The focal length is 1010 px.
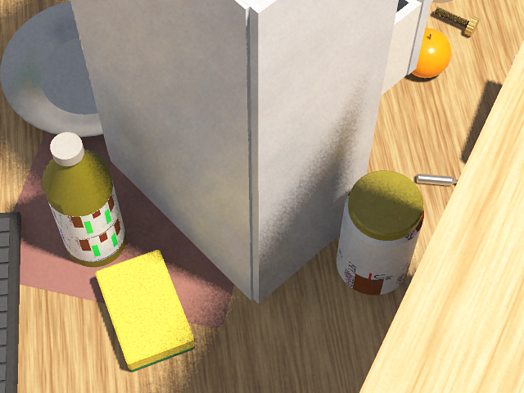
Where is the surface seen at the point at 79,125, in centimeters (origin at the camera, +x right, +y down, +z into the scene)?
(-21.3, -8.3, 118.4)

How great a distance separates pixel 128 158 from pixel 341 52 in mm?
381

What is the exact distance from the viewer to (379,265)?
3.362 ft

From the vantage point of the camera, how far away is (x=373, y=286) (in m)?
1.071

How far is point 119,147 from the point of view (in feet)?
3.644

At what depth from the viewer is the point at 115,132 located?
3.567 feet

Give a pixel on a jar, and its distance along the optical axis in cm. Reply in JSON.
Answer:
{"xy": [379, 232], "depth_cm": 97.3}

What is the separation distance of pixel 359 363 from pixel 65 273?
33.1 centimetres

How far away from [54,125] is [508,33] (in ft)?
1.869

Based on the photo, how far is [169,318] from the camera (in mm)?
1052

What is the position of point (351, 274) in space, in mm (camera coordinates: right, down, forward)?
(94, 82, 1068)

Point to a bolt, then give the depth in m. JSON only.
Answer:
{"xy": [459, 20], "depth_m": 1.259}

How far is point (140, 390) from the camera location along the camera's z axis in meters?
1.044

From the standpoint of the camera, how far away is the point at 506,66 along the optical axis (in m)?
1.244

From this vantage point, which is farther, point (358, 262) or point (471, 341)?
point (358, 262)

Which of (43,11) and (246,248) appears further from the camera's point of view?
(43,11)

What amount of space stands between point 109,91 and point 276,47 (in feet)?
1.103

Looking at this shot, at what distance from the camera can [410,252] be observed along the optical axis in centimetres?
102.8

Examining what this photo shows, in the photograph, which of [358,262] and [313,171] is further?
[358,262]
